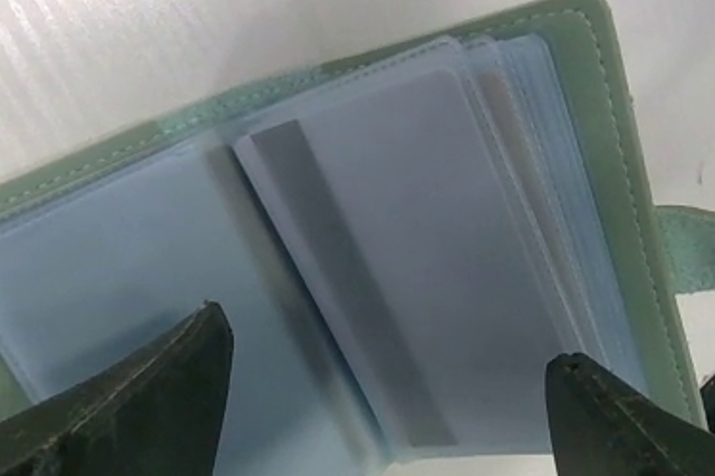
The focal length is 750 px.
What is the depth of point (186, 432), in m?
0.122
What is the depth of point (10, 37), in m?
0.141
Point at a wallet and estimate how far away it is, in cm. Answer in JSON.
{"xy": [416, 219], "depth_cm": 14.9}
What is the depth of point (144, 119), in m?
0.155
